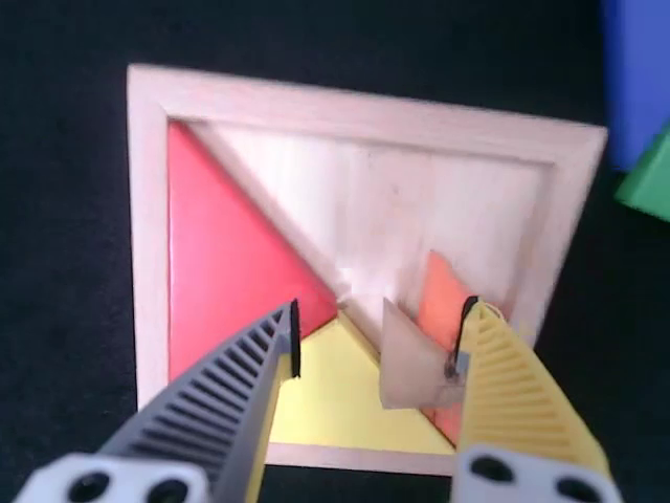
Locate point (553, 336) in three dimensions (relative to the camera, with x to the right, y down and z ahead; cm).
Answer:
(7.2, 2.8, 14.9)

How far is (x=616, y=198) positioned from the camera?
0.133 metres

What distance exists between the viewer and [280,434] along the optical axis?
159 mm

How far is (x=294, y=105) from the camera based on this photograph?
0.396 ft

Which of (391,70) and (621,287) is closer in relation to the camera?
(391,70)

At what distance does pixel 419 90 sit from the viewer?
12.1 centimetres

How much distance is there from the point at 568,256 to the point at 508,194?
0.028 metres

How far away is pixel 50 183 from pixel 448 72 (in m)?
0.108

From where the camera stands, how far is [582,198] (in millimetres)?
130

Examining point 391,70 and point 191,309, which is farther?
point 191,309

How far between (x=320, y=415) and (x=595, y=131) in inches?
4.54

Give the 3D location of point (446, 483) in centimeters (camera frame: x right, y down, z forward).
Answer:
(4.4, 8.5, 17.2)

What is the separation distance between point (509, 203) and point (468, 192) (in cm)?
1.2

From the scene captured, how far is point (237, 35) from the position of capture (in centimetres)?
11.6

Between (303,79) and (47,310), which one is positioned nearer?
(303,79)

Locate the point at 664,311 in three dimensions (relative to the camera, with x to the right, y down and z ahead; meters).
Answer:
(0.104, 0.020, 0.146)

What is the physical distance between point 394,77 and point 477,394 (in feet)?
0.253

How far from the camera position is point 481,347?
0.112 meters

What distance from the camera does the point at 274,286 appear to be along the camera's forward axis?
138 mm

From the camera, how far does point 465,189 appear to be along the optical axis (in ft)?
0.427

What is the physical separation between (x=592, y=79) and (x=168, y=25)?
0.106 meters
